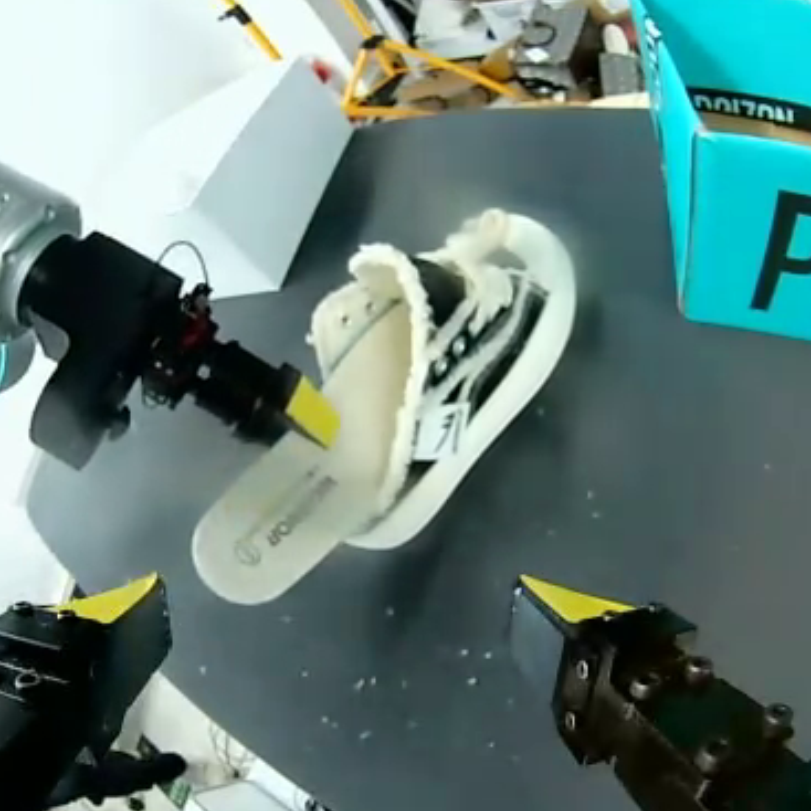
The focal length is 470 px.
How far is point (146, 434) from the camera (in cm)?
50.2
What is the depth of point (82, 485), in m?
0.545
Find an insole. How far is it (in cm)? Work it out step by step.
Location: (303, 496)
Edge pixels: (293, 434), (376, 506)
Size in the image = √((376 − 293)² + (506 − 434)²) = 110 px
True size ≈ 6.3 cm
Distance = focal length × true size / size in the image = 470 × 6.3 / 110 = 26.9 cm
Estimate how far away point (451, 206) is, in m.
0.405
